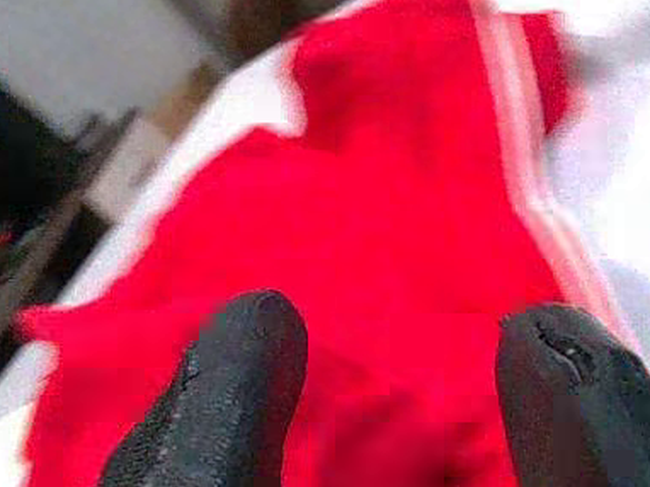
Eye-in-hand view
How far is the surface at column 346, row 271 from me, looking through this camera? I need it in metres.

0.239

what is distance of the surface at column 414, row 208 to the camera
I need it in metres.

0.256

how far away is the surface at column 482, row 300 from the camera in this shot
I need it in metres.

0.211

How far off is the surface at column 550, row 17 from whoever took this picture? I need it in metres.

0.285

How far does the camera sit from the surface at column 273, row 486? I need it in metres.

0.072

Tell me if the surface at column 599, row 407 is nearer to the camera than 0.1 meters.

Yes.

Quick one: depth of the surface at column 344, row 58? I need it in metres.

0.271

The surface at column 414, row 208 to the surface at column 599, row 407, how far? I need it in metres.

0.192

